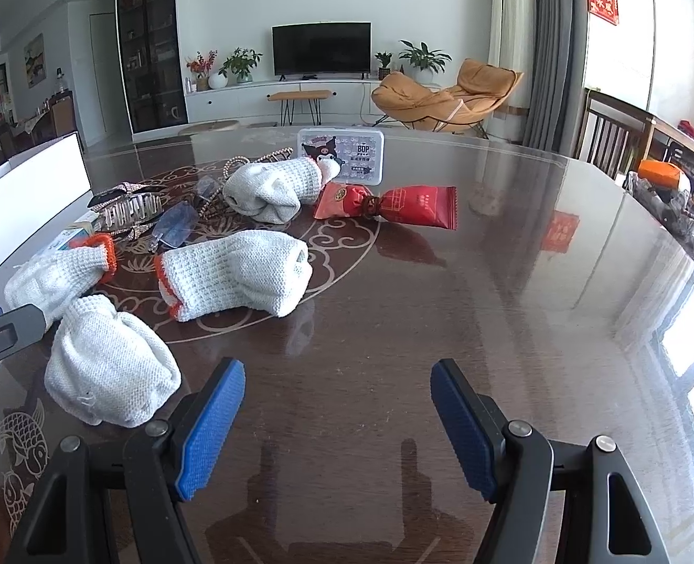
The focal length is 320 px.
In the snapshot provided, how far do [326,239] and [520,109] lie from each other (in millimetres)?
2808

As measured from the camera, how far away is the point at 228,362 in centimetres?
11.0

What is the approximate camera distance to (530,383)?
159mm

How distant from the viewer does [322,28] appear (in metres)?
2.272

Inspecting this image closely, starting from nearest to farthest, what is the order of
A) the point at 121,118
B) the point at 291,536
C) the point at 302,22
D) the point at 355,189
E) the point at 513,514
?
1. the point at 513,514
2. the point at 291,536
3. the point at 355,189
4. the point at 302,22
5. the point at 121,118

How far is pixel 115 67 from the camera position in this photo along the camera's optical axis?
290.0cm

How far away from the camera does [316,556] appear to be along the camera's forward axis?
9.4cm

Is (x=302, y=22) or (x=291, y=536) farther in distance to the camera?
(x=302, y=22)

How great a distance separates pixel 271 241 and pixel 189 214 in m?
0.140

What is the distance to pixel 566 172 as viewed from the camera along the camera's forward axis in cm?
45.9

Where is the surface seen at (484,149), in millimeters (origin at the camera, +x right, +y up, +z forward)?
(248, 236, 509)

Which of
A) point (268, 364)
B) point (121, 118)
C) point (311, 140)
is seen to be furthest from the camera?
point (121, 118)

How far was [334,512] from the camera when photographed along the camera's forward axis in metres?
0.110

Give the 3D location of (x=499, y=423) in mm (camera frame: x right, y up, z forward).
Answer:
(43, -40, 78)

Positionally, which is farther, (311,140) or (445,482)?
(311,140)

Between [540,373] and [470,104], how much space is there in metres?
2.037

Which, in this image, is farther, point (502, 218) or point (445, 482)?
point (502, 218)

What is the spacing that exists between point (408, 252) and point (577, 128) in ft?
8.231

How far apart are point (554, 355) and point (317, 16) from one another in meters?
3.232

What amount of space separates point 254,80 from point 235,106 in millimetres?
337

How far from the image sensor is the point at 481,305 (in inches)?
8.26

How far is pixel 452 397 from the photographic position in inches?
3.83

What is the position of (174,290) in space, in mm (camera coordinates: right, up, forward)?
(-102, -5, 172)
